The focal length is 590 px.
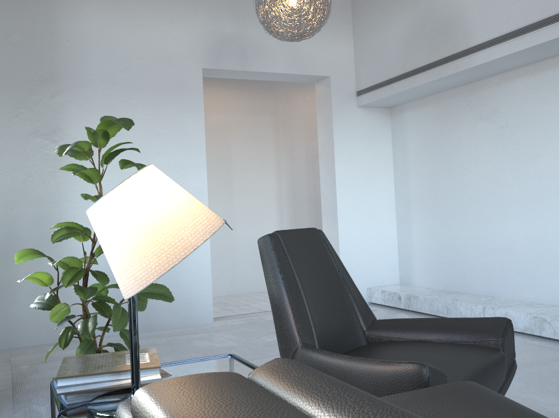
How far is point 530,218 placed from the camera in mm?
4361

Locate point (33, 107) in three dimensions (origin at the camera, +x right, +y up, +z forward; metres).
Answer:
(-1.86, 0.77, 4.45)

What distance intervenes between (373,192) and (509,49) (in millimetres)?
2084

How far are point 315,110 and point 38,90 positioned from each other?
3.67 m

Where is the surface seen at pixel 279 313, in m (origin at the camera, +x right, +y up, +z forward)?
(0.00, -0.38, 2.14)

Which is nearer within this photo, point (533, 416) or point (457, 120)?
point (533, 416)

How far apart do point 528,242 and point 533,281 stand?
284 millimetres

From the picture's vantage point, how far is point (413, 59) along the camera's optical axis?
4.88 m

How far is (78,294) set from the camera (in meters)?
2.18

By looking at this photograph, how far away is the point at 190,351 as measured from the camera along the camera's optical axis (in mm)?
3944

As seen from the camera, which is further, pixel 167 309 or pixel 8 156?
pixel 167 309

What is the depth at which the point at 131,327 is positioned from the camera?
1.50 metres

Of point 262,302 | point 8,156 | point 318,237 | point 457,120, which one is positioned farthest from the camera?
point 262,302

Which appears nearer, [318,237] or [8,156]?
[318,237]

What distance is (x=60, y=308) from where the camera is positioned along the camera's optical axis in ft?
7.73

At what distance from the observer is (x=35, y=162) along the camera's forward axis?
4.45 meters

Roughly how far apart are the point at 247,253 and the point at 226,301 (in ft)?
2.52

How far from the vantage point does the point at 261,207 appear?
22.9 ft

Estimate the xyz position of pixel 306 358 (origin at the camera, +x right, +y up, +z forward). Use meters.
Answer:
(0.09, -0.50, 1.98)

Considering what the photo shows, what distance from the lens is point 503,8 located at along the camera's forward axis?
4.00 meters

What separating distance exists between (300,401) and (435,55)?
4236 mm

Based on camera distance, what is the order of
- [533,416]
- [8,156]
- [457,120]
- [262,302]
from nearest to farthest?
1. [533,416]
2. [8,156]
3. [457,120]
4. [262,302]

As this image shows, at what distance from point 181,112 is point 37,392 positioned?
2.60 m
